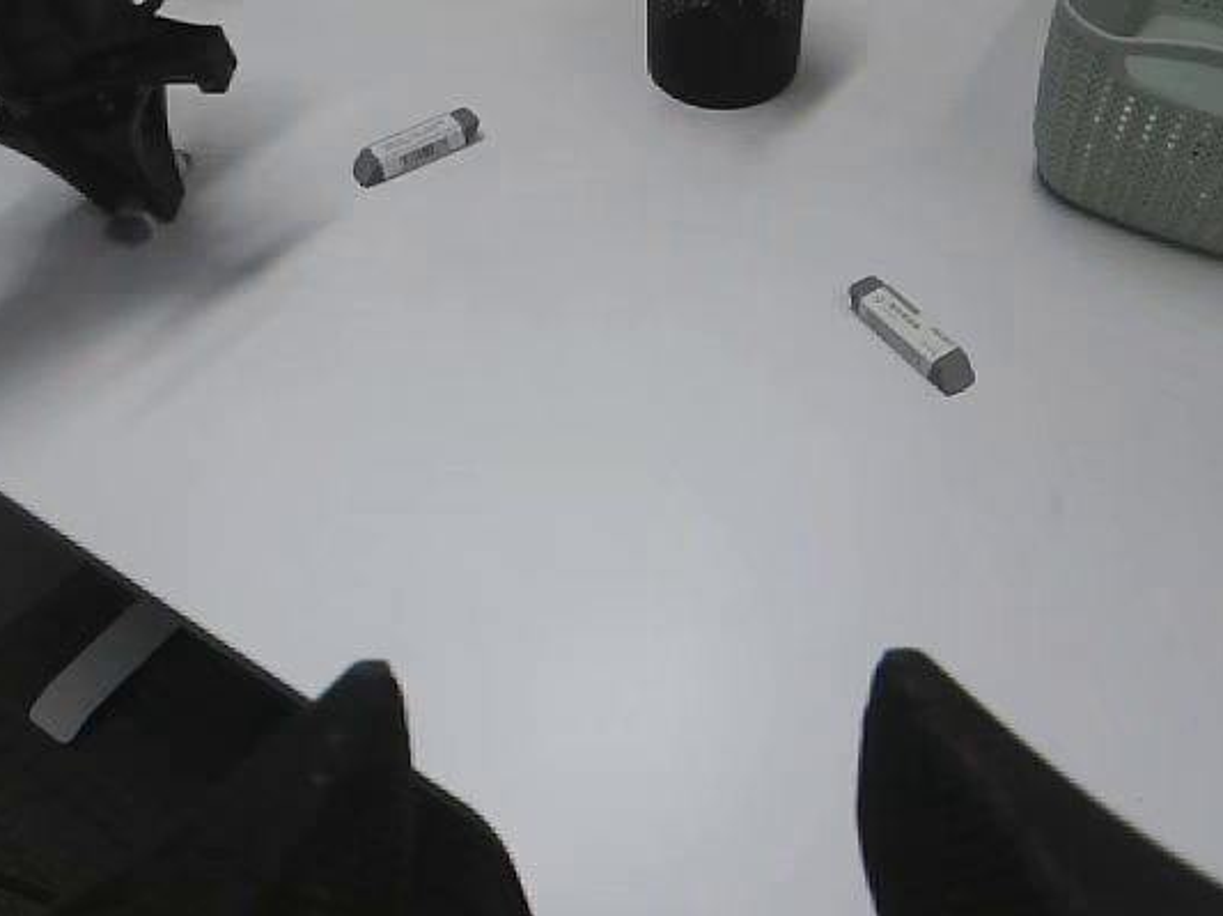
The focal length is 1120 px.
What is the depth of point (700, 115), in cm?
55.8
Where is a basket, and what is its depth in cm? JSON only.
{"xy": [1210, 125], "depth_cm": 44.2}
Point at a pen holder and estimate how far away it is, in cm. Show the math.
Location: (721, 56)
Opposite edges: (650, 55), (797, 55)
Size in the image = 797 - 650 = 147 px
True size ≈ 7.2 cm
Depth = focal length * true size / size in the image = 1120 * 7.2 / 147 = 54.9 cm
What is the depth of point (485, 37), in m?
0.598
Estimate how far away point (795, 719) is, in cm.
37.3
